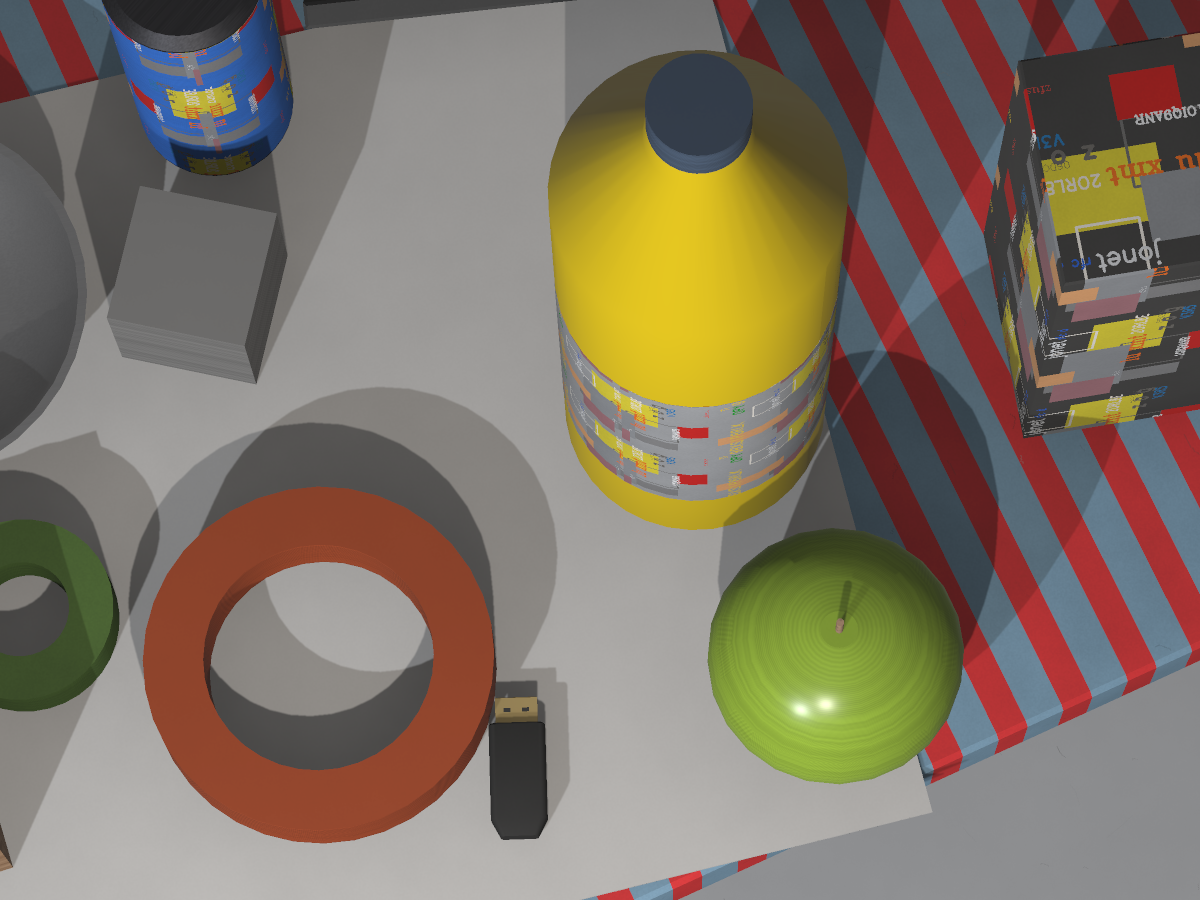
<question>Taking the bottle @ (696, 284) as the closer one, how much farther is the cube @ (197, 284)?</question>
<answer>0.2 m.</answer>
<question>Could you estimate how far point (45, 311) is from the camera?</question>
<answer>1.7 m.</answer>
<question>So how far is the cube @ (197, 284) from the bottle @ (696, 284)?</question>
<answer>0.3 m.</answer>
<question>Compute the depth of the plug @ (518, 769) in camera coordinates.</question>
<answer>1.6 m.</answer>
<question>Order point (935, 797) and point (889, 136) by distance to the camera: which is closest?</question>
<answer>Point (889, 136).</answer>
